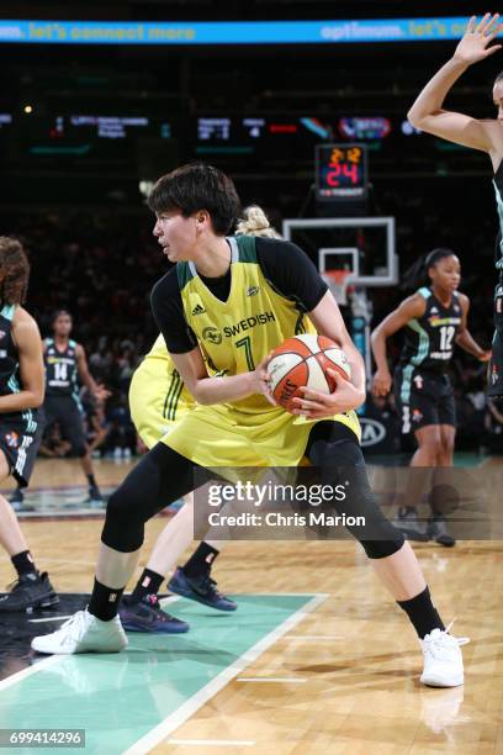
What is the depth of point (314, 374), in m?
3.566
